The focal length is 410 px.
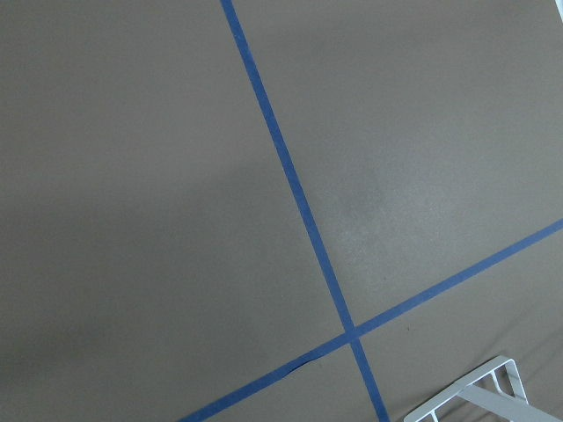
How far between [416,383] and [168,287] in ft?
0.820

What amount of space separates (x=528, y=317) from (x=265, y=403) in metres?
0.298

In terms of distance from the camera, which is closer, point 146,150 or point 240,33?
point 146,150

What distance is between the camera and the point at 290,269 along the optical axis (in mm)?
356

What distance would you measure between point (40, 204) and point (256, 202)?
16.5 cm

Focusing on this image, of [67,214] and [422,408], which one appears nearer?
[67,214]

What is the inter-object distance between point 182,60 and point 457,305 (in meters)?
0.348

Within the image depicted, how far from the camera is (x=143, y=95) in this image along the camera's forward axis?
1.077 feet

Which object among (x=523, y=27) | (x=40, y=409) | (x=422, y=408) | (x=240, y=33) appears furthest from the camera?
(x=523, y=27)

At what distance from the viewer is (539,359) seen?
43.7 cm

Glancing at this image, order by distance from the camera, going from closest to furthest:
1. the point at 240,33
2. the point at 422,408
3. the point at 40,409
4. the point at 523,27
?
the point at 40,409
the point at 240,33
the point at 422,408
the point at 523,27

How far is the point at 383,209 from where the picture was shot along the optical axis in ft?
1.281

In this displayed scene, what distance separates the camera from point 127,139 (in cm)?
32.2

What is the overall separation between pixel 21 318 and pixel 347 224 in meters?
0.270

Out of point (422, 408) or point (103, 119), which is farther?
point (422, 408)

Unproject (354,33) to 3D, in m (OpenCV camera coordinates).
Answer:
(0.069, -0.171, 0.395)

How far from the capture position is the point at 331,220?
0.372m

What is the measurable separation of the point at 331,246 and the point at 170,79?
7.86 inches

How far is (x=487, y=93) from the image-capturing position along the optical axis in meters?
0.442

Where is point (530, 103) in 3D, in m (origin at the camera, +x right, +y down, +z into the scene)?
(0.282, -0.121, 0.461)

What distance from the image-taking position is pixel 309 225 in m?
0.365

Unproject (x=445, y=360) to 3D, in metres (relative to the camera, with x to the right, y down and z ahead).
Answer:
(0.160, 0.149, 0.399)

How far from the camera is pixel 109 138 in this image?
1.043 ft
